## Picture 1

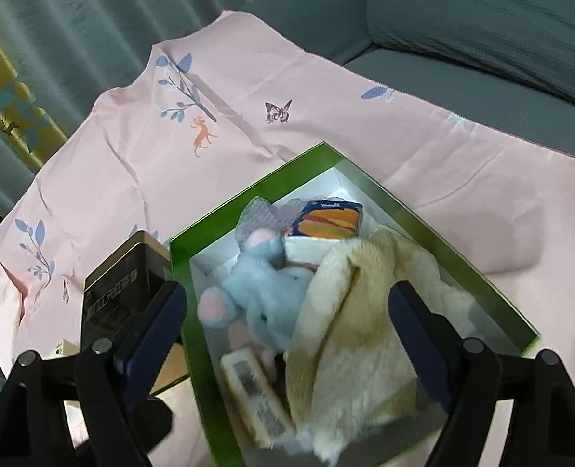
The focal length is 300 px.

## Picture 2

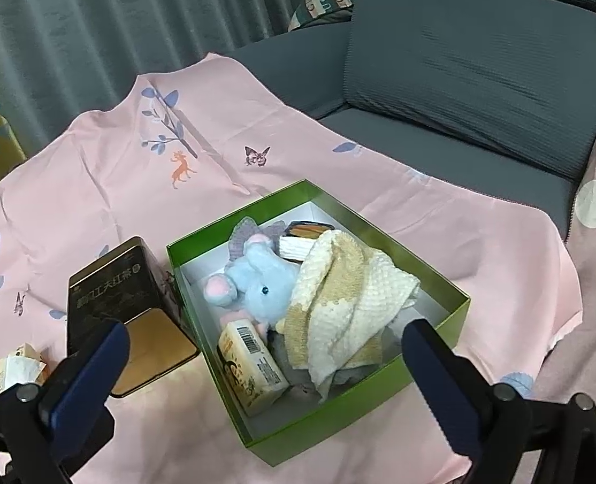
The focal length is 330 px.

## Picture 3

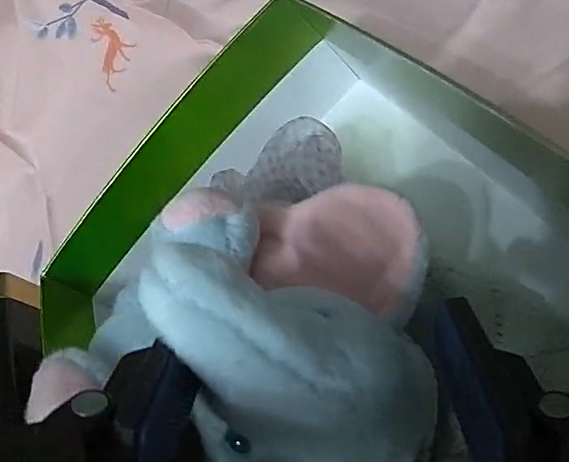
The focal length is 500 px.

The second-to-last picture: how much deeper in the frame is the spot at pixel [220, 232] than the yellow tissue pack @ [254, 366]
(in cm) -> That's about 15.7 cm.
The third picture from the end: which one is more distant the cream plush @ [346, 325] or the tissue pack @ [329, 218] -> It would be the tissue pack.
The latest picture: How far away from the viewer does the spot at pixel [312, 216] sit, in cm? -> Its depth is about 14.0 cm.
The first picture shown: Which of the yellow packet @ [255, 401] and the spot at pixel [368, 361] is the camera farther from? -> The yellow packet @ [255, 401] is farther.
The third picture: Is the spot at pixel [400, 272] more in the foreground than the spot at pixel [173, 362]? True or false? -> False.
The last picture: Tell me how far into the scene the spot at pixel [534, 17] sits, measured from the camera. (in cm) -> I'd estimate 20.5 cm.
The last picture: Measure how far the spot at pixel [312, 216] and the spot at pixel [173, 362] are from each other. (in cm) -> Straight line: 5.9 cm.
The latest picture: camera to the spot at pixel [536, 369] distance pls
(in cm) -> The camera is 14.4 cm from the spot at pixel [536, 369].
